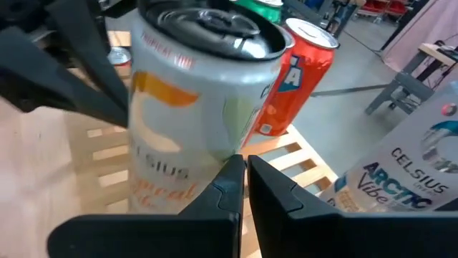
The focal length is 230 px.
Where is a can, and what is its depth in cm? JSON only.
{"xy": [312, 56], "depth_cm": 20.9}
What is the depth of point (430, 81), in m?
2.34
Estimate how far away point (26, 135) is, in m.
0.37
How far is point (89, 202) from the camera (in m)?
0.17
